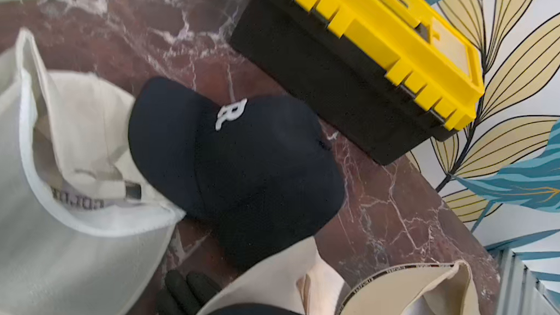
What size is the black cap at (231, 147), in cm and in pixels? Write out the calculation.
Actual size ≈ 23.8 cm
Opposite edges: (161, 77), (316, 231)
Size in pixels = √((316 - 161)² + (231 - 77)²) = 218 px
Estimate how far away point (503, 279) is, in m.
0.636
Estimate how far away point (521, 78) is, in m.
0.584
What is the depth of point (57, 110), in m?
0.301
